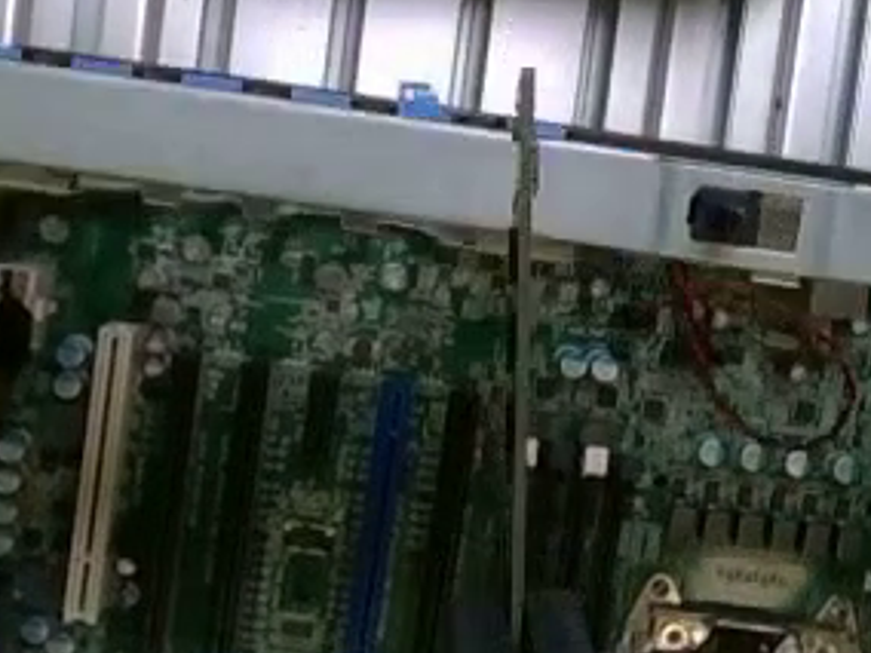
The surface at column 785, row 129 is 0.000 m above the table.
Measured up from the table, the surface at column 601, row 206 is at 0.170 m.
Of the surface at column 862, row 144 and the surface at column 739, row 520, the surface at column 739, row 520 is higher.
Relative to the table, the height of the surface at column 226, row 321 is 0.017 m.
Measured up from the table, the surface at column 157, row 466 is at 0.018 m.
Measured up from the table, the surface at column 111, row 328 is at 0.028 m.
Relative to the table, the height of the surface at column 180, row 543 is 0.017 m.
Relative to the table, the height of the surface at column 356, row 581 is 0.022 m.
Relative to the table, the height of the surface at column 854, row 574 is 0.019 m.
